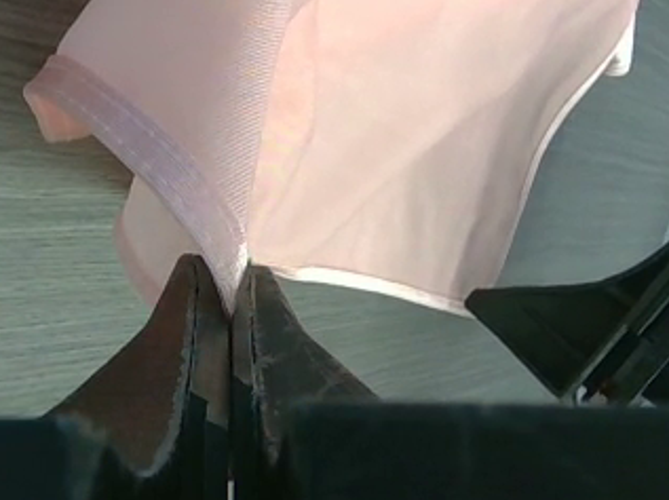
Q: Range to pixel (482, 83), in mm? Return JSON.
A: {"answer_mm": 432}
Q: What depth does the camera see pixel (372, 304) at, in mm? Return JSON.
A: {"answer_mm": 429}
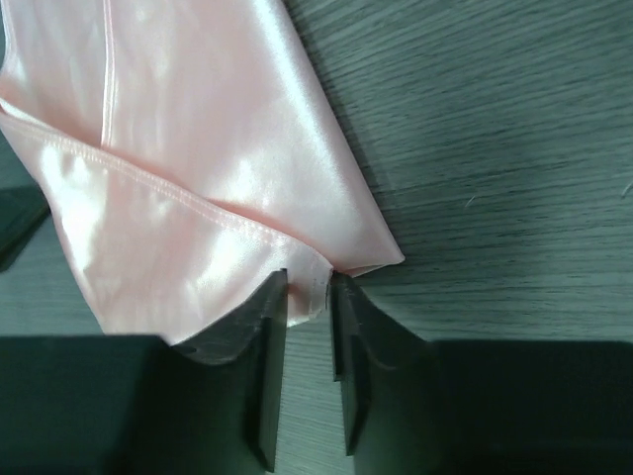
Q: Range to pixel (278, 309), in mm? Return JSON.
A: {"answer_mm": 117}
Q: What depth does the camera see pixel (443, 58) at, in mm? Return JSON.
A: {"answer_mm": 116}
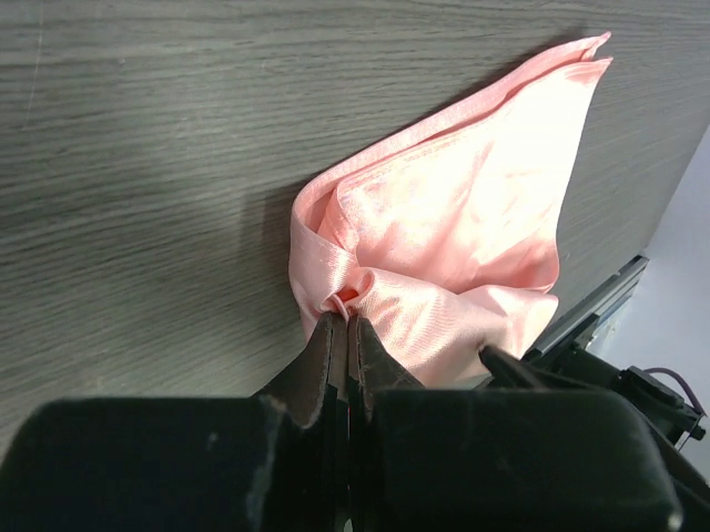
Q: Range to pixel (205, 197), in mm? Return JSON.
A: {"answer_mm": 124}
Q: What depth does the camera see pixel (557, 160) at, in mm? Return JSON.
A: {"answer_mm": 247}
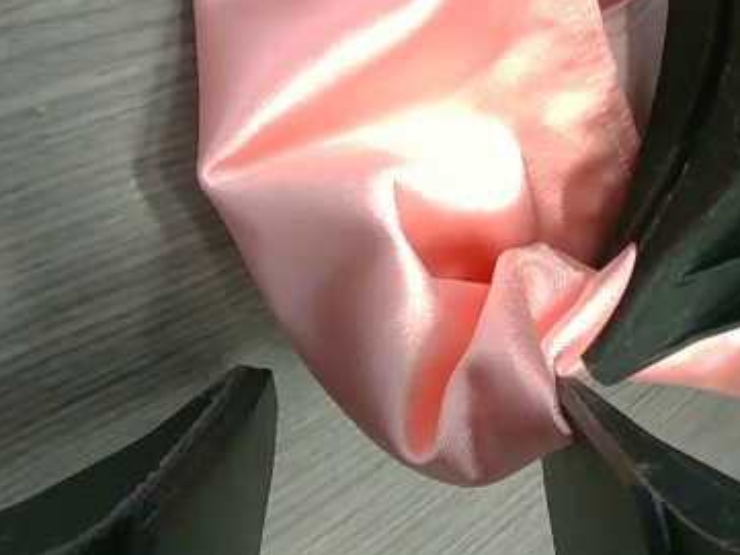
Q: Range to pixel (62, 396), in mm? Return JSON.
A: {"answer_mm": 136}
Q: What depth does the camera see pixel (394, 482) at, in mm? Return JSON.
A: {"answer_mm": 191}
